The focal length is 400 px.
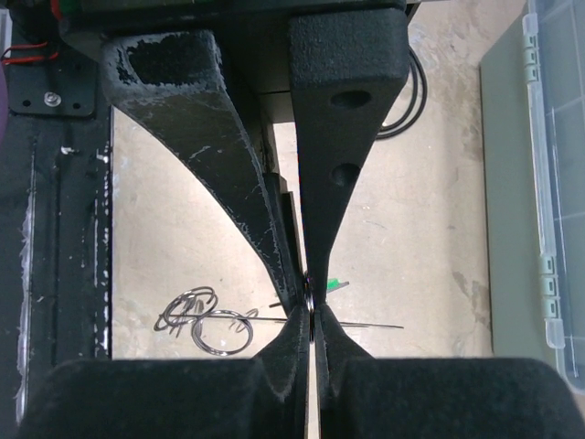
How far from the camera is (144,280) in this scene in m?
0.380

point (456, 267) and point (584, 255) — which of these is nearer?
point (584, 255)

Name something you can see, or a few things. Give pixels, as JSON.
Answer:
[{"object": "green key", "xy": [335, 284]}]

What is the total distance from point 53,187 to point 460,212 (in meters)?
0.436

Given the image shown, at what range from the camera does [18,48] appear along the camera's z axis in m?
0.387

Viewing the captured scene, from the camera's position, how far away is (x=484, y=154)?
0.496 meters

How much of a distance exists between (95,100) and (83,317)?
0.676 feet

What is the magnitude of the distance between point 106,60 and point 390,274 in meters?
0.403

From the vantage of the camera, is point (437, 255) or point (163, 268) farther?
point (437, 255)

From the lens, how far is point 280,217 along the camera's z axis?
122 mm

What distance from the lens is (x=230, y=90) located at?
0.252ft

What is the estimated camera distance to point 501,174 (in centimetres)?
45.1

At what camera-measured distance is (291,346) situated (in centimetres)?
9.4

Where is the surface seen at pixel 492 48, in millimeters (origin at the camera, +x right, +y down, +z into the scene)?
(258, -220, 494)

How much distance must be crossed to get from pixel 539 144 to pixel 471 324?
211 millimetres

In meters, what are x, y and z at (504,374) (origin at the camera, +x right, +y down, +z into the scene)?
(0.018, 0.013, 0.031)

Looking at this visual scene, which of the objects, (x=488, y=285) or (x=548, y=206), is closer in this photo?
(x=548, y=206)

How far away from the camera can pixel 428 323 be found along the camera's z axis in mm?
434
